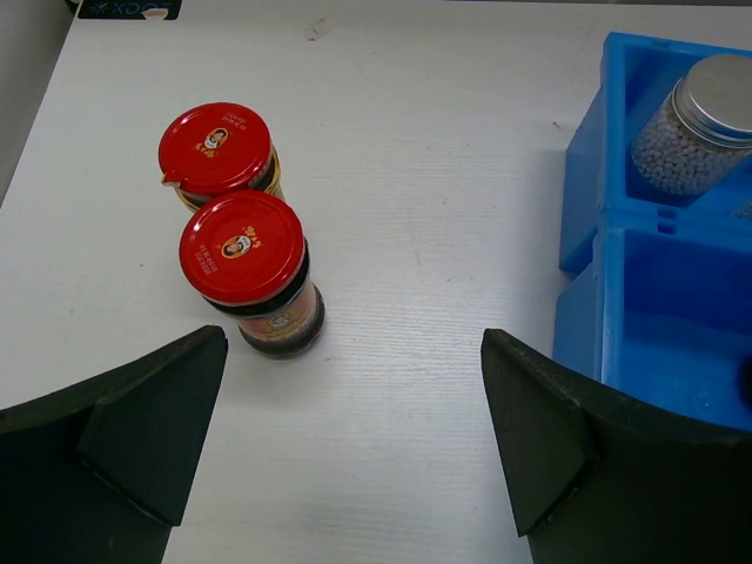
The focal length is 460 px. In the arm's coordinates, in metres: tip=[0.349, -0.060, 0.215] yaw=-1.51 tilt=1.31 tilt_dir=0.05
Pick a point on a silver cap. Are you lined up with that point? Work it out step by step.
Silver cap: pixel (713, 94)
Going straight down, the gripper lands at: (354, 424)
Offset right in the image ≈ 0.198 m
Offset up in the image ≈ 0.155 m
Image right, in the arm's axes = (cos(yaw), sin(yaw)) = (cos(-1.51), sin(-1.51)) = (0.061, -0.998)
Image up, in the arm's axes = (-sin(yaw), cos(yaw)) = (0.998, 0.061)
Move = offset right × image right + offset up × image up = 0.198 × (0.061, -0.998) + 0.155 × (0.998, 0.061) = (0.167, -0.188) m
Target = tip + move = (0.349, -0.060) + (0.167, -0.188) = (0.516, -0.248) m
Length of the move = √(0.167² + (-0.188)²) = 0.251 m
Lined up (within 0.02 m)? 0.251 ≥ 0.02, so no
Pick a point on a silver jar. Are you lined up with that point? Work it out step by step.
Silver jar: pixel (696, 140)
Going straight down, the gripper lands at: (354, 424)
Offset right in the image ≈ 0.194 m
Offset up in the image ≈ 0.137 m
Image right, in the arm's axes = (cos(yaw), sin(yaw)) = (cos(-1.51), sin(-1.51)) = (0.061, -0.998)
Image up, in the arm's axes = (-sin(yaw), cos(yaw)) = (0.998, 0.061)
Move = offset right × image right + offset up × image up = 0.194 × (0.061, -0.998) + 0.137 × (0.998, 0.061) = (0.149, -0.185) m
Target = tip + move = (0.349, -0.060) + (0.149, -0.185) = (0.498, -0.245) m
Length of the move = √(0.149² + (-0.185)²) = 0.238 m
Lined up (within 0.02 m)? 0.238 ≥ 0.02, so no
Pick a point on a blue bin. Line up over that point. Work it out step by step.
Blue bin: pixel (640, 67)
Going straight down, the gripper lands at: (354, 424)
Offset right in the image ≈ 0.208 m
Offset up in the image ≈ 0.240 m
Image right, in the arm's axes = (cos(yaw), sin(yaw)) = (cos(-1.51), sin(-1.51)) = (0.061, -0.998)
Image up, in the arm's axes = (-sin(yaw), cos(yaw)) = (0.998, 0.061)
Move = offset right × image right + offset up × image up = 0.208 × (0.061, -0.998) + 0.240 × (0.998, 0.061) = (0.252, -0.193) m
Target = tip + move = (0.349, -0.060) + (0.252, -0.193) = (0.601, -0.253) m
Length of the move = √(0.252² + (-0.193)²) = 0.317 m
Lined up before moving (within 0.02 m)? 0.317 ≥ 0.02, so no
